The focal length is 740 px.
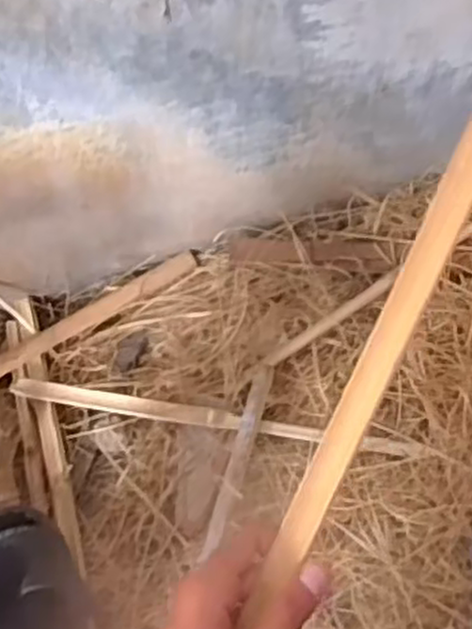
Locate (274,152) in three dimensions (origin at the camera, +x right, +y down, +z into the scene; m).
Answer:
(0.051, -0.217, 0.985)

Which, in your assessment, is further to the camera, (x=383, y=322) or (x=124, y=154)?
(x=124, y=154)

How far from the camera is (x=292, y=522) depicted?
44.0 cm

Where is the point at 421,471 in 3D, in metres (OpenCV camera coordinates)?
(0.231, 0.195, 0.926)

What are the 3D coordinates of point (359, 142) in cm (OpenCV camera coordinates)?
(17.1, -23.8, 101.2)

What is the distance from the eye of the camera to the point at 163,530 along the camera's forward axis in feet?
3.183

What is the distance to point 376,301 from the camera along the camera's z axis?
106.0 centimetres

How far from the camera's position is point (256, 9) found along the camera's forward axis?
0.774 m

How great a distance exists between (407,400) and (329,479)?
1.891 feet

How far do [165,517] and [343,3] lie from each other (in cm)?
66.2

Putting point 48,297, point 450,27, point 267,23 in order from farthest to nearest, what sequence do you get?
point 48,297, point 450,27, point 267,23

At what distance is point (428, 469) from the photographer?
92.4cm

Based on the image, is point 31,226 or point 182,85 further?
point 31,226

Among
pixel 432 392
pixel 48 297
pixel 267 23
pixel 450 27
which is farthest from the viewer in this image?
pixel 48 297

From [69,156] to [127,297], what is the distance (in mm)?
271

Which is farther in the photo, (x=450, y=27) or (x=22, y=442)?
(x=22, y=442)

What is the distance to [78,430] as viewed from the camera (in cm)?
102.2

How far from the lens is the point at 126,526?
98.3 centimetres

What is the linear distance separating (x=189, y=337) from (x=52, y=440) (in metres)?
0.234

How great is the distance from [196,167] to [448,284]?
401 mm

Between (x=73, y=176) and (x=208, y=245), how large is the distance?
0.266 metres

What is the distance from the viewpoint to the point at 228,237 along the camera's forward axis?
3.622 feet

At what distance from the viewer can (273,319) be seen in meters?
1.071
